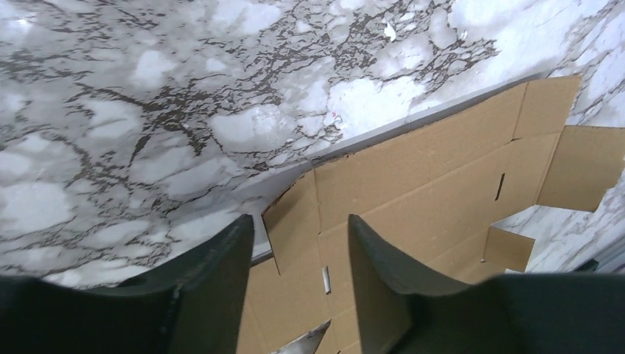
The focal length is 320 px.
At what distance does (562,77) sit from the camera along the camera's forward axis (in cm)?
23.2

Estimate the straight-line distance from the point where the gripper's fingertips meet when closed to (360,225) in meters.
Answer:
0.03

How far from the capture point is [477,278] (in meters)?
0.34

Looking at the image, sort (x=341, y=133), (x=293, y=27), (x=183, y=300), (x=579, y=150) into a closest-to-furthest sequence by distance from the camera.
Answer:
(x=183, y=300) < (x=293, y=27) < (x=341, y=133) < (x=579, y=150)

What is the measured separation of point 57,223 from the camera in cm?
12.6

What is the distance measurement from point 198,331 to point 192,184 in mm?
84

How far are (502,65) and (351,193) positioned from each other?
135 mm

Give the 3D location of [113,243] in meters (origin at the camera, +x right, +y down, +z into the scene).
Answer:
(-0.090, 0.028, 0.140)

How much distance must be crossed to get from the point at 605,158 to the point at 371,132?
0.23m

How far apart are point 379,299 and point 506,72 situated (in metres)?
0.21

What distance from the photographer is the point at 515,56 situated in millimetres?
214

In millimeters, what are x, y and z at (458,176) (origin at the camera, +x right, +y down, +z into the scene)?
(107, -3, 237)

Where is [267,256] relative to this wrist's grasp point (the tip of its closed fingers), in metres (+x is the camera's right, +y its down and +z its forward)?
(-0.021, 0.025, 0.037)

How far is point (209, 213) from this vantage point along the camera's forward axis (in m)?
0.16

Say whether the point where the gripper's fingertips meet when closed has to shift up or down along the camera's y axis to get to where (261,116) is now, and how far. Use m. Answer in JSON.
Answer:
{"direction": "up", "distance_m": 0.048}

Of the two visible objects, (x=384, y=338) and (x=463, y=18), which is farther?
(x=463, y=18)

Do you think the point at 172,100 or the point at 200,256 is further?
the point at 172,100

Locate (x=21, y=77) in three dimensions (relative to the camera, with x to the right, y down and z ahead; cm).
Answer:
(-9.5, -3.3, 10.2)

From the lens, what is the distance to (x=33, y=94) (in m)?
0.11

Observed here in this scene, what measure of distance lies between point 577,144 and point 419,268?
27.1 centimetres

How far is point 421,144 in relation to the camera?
0.20 m

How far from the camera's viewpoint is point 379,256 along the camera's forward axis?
0.09 meters

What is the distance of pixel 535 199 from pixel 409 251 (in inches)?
5.91

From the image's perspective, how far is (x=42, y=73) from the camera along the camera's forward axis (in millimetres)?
104

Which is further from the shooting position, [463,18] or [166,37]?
[463,18]

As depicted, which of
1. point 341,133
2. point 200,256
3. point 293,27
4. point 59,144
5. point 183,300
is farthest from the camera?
point 341,133

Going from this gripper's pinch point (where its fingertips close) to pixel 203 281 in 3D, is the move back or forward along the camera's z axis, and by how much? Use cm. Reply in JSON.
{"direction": "back", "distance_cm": 7.2}
